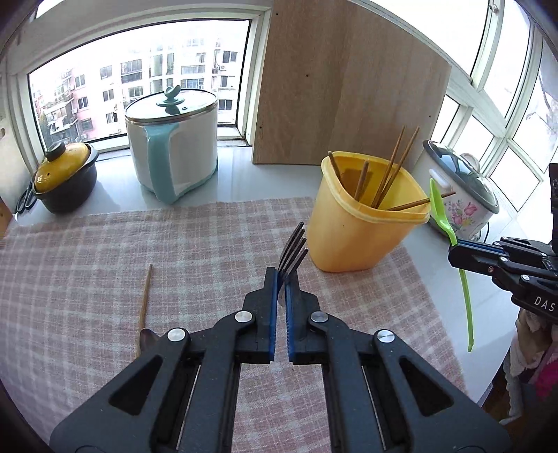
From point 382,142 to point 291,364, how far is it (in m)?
0.546

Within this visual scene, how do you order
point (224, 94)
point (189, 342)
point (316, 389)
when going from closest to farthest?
point (189, 342) → point (316, 389) → point (224, 94)

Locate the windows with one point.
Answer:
(140, 80)

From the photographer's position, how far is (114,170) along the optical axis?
372 millimetres

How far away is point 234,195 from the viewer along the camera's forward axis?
1.259ft

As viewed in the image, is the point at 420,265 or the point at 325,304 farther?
the point at 420,265

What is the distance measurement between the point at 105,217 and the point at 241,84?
0.412 metres

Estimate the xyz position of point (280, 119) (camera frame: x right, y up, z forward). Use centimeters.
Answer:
(0.2, 20.6, 40.7)

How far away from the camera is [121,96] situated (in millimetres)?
353

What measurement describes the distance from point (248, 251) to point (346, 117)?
366 mm

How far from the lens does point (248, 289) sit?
0.268m

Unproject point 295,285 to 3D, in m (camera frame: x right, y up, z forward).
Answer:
(0.008, -0.033, 0.103)

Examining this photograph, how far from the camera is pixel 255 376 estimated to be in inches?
7.65

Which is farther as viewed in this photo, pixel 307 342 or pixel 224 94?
pixel 224 94

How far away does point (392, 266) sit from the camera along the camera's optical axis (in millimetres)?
335

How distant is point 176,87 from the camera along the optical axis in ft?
0.878

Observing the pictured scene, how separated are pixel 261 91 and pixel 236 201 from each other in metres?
0.217

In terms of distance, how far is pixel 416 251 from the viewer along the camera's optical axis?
37.0 cm
